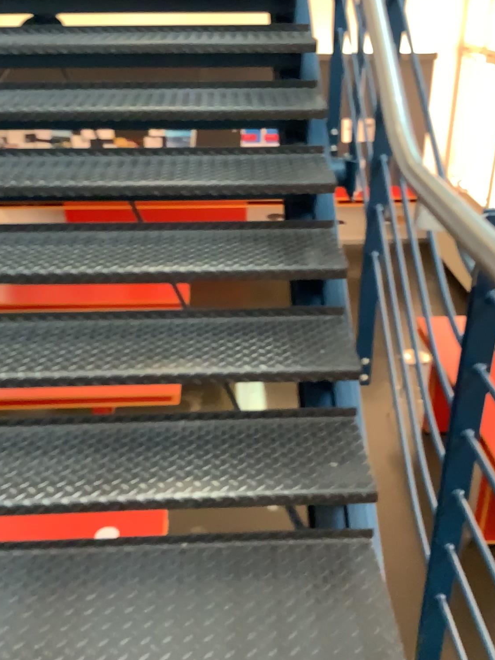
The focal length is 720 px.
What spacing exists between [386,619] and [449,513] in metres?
0.41

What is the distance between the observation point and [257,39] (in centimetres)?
282

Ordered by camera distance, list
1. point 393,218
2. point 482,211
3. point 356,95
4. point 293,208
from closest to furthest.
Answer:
point 482,211 → point 356,95 → point 393,218 → point 293,208

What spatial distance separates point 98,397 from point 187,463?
294 millimetres

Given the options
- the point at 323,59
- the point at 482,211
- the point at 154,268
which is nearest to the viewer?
the point at 482,211

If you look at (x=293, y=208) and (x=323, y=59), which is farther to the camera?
(x=323, y=59)

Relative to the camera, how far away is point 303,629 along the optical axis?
155cm

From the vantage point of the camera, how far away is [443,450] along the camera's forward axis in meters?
1.31

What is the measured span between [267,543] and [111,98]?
1.67 m

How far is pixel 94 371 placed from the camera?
6.16ft

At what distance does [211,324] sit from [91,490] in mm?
618

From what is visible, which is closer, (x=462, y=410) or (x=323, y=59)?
(x=462, y=410)

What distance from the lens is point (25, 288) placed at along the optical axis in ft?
6.98

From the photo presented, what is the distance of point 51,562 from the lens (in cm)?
172

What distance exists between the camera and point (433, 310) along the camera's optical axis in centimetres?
140

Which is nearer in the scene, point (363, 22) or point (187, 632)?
point (363, 22)

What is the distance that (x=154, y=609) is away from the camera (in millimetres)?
1601

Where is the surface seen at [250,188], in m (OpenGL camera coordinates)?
(0.01, 0.45, -2.28)

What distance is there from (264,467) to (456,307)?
768mm

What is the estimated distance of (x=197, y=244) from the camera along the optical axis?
2.17 m

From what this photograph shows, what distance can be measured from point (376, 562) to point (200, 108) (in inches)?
67.0

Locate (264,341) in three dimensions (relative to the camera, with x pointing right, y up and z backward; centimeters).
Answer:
(5, -3, -203)

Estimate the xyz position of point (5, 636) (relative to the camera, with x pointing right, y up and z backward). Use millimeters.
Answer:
(-521, -659, -1534)
